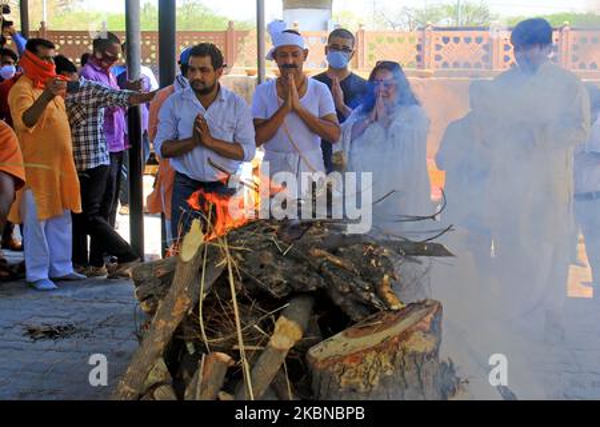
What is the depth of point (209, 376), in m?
3.037
